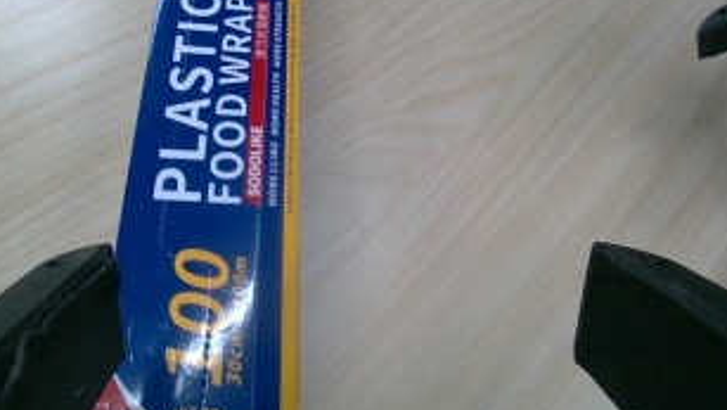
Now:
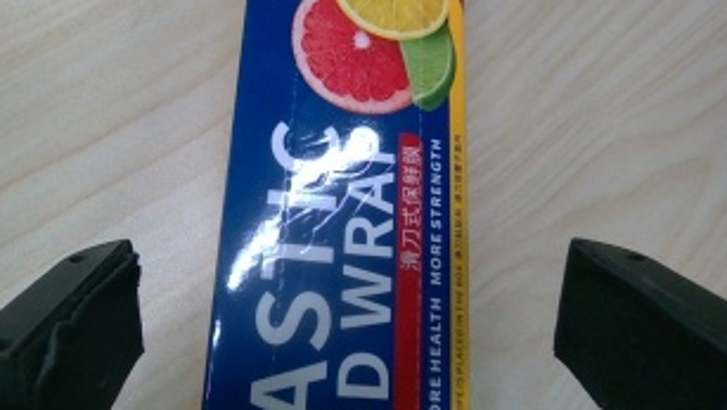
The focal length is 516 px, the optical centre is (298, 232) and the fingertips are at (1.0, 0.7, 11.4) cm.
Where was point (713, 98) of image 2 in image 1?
[519, 34]
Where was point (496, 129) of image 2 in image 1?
[358, 52]
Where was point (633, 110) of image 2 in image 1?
[459, 41]
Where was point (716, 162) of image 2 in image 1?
[521, 72]
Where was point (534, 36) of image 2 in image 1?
[384, 0]
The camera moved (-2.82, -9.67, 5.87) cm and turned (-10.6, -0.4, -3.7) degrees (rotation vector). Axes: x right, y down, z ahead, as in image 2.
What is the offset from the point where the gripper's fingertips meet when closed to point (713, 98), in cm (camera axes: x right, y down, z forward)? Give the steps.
Match in image 1: (519, 34)
Lens distortion: small
With the camera's turn undone = (519, 34) rotated by (10.6, 0.4, 3.7) degrees = (561, -69)
Disparity in y = -69 - 98 = -167 px
Pixels from centre = -69 - 232 = -301 px
Depth = (focal length * move down - pixels from centre * move ahead) / disparity = (516 * (-9.67) - (-301) * 5.87) / (-167) = (-4989.72 - (-1766.87)) / (-167) = -3222.85 / (-167) = 19.3 cm
Right of the camera ≈ 15.7 cm
Down from the camera ≈ -5.1 cm
Offset = (right, down, depth) - fingertips = (15.7, -5.1, 19.3) - (1.0, 0.7, 11.4) = (14.7, -5.8, 7.9) cm
Between the fingers? no
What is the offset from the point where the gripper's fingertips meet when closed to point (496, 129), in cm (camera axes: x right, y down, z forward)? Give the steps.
Match in image 1: (358, 52)
Lens distortion: small
With the camera's turn undone = (358, 52) rotated by (10.6, 0.4, 3.7) degrees = (383, -59)
Disparity in y = -59 - 129 = -188 px
Pixels from centre = -59 - 232 = -291 px
Depth = (focal length * move down - pixels from centre * move ahead) / disparity = (516 * (-9.67) - (-291) * 5.87) / (-188) = (-4989.72 - (-1708.17)) / (-188) = -3281.55 / (-188) = 17.5 cm
Right of the camera = (x - centre x) * depth / focal length = (496 - 298) * 17.5 / 516 = 6.7 cm
Down from the camera = (y - centre y) * depth / focal length = (129 - 232) * 17.5 / 516 = -3.5 cm
Offset = (right, down, depth) - fingertips = (6.7, -3.5, 17.5) - (1.0, 0.7, 11.4) = (5.7, -4.2, 6.1) cm
Between the fingers? no
